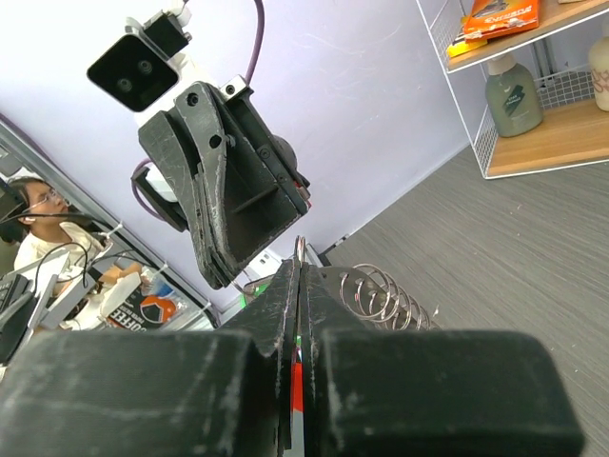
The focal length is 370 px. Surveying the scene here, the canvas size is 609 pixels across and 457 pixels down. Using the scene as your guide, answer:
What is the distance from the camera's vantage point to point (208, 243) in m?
0.17

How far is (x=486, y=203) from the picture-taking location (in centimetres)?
69.4

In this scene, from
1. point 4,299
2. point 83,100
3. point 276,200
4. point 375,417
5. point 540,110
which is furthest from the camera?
point 540,110

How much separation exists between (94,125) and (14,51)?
0.15 meters

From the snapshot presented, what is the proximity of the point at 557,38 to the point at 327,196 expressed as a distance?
62.3 centimetres

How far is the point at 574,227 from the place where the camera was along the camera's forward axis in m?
0.56

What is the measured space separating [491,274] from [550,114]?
401mm

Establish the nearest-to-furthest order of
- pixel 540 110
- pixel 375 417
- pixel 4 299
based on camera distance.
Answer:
1. pixel 375 417
2. pixel 4 299
3. pixel 540 110

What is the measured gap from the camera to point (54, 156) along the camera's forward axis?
2.260ft

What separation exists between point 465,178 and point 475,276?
26.5 centimetres

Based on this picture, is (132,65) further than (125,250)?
No

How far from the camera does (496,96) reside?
72.1 cm

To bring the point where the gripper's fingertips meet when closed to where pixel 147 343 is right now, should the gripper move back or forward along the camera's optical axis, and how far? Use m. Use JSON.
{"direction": "back", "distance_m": 0.116}

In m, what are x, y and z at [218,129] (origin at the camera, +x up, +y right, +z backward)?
(0.054, -0.048, -0.203)

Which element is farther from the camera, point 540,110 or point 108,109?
point 540,110

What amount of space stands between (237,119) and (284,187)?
5.1 centimetres

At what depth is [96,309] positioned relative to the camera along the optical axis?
1267 mm

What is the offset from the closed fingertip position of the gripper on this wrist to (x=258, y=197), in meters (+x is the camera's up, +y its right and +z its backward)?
(0.035, -0.024, -0.062)

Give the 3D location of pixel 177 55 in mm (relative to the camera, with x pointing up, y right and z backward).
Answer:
(109, -81, -233)

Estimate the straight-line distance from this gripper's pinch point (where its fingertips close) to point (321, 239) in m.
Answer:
0.79

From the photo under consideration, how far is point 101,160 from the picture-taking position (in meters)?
0.71

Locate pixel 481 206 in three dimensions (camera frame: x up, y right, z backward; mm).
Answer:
(41, 330, -696)

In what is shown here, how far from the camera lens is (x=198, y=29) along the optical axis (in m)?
0.67

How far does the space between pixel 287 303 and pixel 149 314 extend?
41.55 inches

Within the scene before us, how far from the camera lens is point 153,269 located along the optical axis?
820 millimetres

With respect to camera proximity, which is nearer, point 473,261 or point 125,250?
point 473,261

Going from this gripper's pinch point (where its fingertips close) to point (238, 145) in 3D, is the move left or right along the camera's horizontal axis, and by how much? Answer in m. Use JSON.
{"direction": "left", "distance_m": 0.037}
